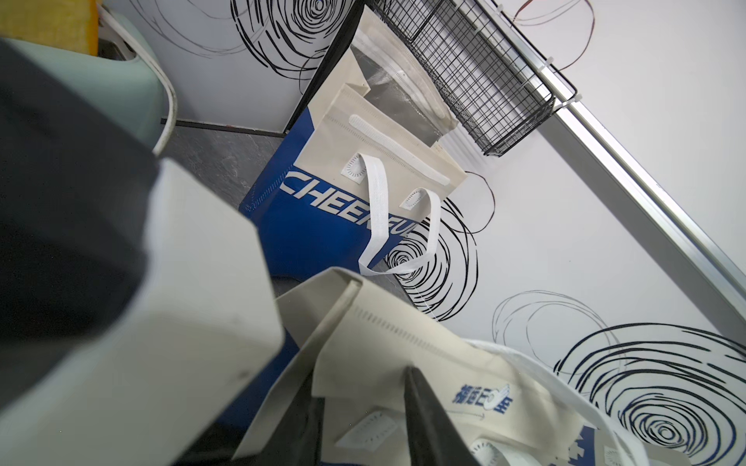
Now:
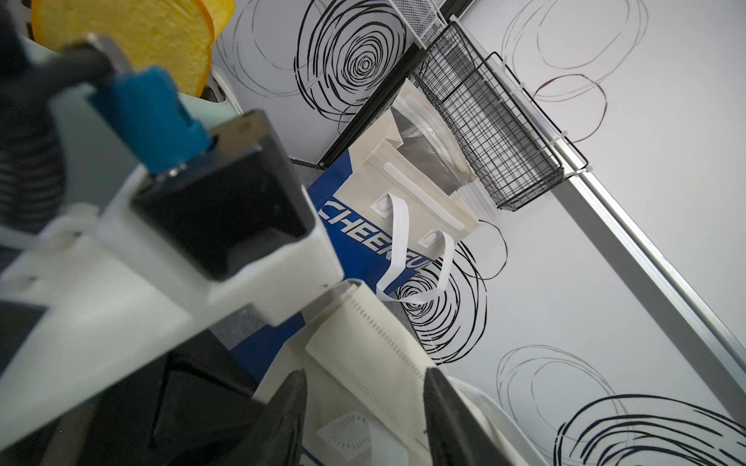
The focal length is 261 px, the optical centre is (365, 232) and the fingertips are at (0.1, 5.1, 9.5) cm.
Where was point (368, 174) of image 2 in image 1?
[331, 132]
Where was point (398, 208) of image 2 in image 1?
[372, 169]
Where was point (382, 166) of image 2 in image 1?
[347, 119]
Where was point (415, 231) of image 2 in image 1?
[396, 193]
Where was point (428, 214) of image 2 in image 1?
[408, 172]
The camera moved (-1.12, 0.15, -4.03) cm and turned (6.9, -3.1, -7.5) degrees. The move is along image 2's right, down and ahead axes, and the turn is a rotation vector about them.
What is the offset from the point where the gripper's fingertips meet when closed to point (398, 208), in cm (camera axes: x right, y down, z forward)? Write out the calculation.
Same point in image 1: (372, 169)
Lens distortion: small
Corrected for the turn = (372, 169) rotated by (-6.9, 3.1, 7.5) degrees = (392, 204)
Disparity in x = 392 - 398 = -6 px, too small to triangulate
Estimated depth ≈ 28.8 cm
Right of the camera ≈ 3.6 cm
Down from the camera ≈ -2.4 cm
Offset = (right, down, depth) - fingertips = (3.6, -2.4, 28.8) - (0.1, 5.1, 9.5) = (3.5, -7.5, 19.3) cm
Would the fingertips close on that exact spot? no
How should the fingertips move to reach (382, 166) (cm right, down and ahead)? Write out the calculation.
Same point in image 1: (347, 119)
Lens distortion: small, but non-square pixels can throw off triangulation
Estimated depth ≈ 27.2 cm
Right of the camera ≈ 1.8 cm
Down from the camera ≈ -6.4 cm
Offset = (right, down, depth) - fingertips = (1.8, -6.4, 27.2) - (0.1, 5.1, 9.5) = (1.7, -11.5, 17.7) cm
Would the fingertips close on that exact spot? no
